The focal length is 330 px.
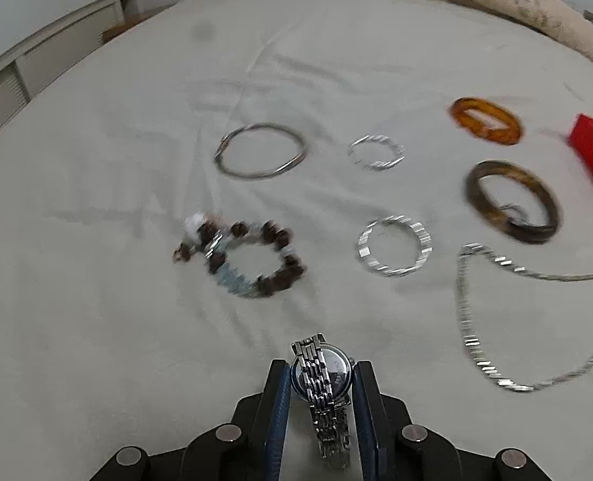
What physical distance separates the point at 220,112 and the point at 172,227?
0.480ft

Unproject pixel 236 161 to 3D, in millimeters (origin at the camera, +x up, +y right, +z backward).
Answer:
(60, -45, -239)

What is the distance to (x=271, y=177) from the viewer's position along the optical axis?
0.737ft

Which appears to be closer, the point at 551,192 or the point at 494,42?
the point at 551,192

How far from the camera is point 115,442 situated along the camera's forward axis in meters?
0.12

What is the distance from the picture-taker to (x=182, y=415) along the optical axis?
0.13m

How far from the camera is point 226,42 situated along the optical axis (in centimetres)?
45.8

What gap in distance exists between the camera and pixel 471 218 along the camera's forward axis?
195 millimetres

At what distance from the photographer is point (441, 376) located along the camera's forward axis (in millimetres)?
133

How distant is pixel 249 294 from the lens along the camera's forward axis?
167 millimetres

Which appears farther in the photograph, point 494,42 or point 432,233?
point 494,42

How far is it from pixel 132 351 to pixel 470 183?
0.792 ft

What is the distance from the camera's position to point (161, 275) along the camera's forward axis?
178mm

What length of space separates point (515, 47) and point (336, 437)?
34.10 inches

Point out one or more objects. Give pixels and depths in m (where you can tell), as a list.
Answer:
- silver watch [324,392]: 0.107 m
- beaded bracelet [240,261]

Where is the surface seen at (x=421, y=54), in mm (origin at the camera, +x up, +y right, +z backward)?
(282, 174, -407)

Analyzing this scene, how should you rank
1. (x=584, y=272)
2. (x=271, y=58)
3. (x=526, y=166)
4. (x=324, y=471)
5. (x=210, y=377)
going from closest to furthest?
1. (x=324, y=471)
2. (x=210, y=377)
3. (x=584, y=272)
4. (x=526, y=166)
5. (x=271, y=58)

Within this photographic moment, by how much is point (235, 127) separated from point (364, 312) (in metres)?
0.20
